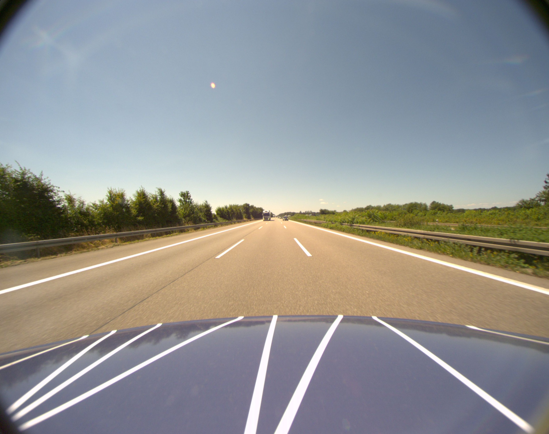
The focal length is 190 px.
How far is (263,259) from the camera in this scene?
746 cm

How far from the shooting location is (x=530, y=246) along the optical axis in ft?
15.8

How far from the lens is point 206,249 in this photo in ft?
33.7

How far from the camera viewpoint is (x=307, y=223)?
3599 cm

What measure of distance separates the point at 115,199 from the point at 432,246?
2142 cm

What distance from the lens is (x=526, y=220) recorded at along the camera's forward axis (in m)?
25.5

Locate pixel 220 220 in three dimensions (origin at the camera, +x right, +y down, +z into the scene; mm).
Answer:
(-12730, 188, 44515)

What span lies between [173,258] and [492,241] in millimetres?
11268

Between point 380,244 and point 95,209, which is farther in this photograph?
point 95,209

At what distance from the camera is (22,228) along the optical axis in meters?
9.90

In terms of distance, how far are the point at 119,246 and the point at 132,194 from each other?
935 cm

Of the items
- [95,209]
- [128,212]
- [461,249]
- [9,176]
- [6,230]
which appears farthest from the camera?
[128,212]

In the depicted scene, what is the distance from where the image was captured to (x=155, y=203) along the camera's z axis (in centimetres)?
2134

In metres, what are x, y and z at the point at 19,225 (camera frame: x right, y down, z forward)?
(-13.17, 0.31, 9.92)

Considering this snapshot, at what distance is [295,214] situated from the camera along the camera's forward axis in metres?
71.3

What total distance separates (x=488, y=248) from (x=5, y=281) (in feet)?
46.6

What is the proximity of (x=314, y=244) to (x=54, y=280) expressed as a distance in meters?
10.1

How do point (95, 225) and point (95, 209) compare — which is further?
point (95, 209)

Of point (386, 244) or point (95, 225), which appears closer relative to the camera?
point (386, 244)

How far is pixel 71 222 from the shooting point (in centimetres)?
1216

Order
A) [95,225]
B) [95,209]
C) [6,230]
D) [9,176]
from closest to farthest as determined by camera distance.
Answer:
[6,230]
[9,176]
[95,225]
[95,209]

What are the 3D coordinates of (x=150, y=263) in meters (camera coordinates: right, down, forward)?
(-4.80, 1.71, 7.40)

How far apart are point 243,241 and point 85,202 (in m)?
11.6
